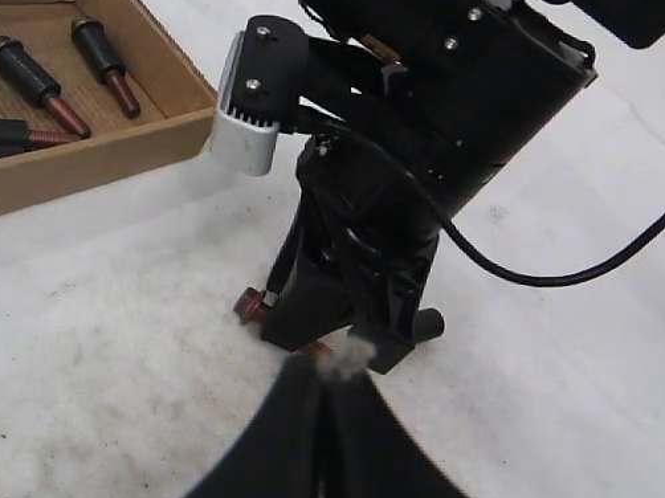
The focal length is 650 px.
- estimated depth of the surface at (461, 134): 9.6 in.
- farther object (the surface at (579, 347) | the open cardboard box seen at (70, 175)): The surface at (579, 347).
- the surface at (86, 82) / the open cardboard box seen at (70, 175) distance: 3.7 in.
